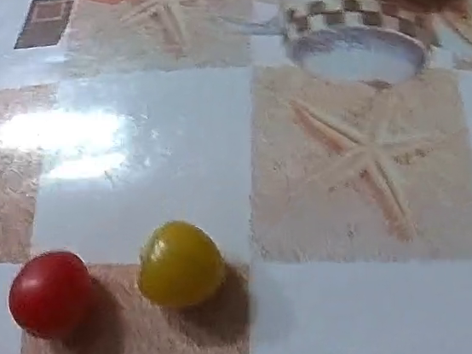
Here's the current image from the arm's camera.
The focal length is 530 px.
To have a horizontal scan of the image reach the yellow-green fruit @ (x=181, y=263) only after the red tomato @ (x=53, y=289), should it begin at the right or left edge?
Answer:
left
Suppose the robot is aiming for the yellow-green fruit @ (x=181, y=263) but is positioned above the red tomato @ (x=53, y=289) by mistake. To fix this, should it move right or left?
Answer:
right
